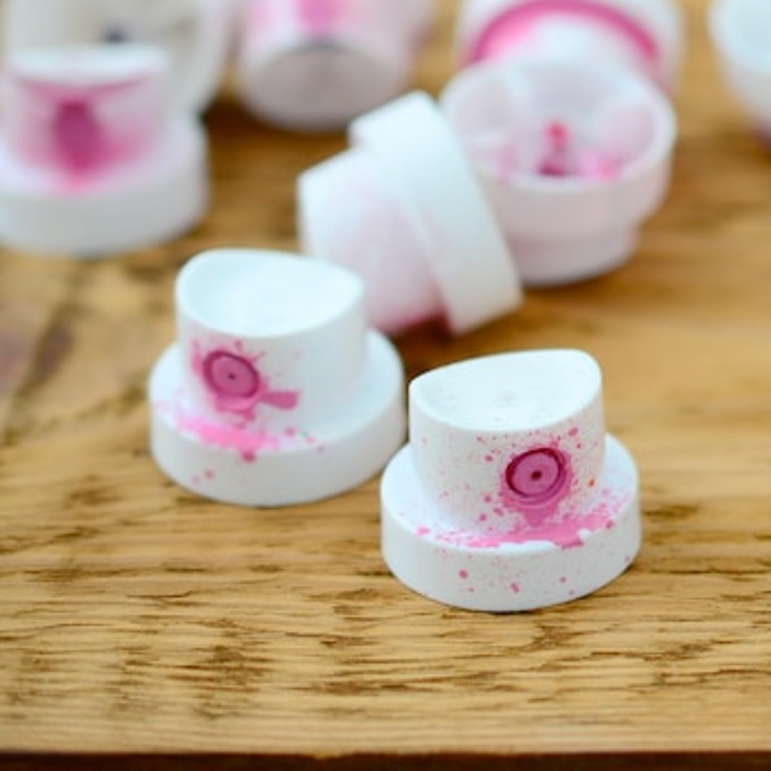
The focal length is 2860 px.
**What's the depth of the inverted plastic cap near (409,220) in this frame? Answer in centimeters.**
28.1 cm.

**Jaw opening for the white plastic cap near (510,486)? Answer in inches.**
0.9 in.

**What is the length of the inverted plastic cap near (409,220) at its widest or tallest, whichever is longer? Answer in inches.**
0.9 in.

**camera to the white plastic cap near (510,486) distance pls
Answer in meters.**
0.245 m.

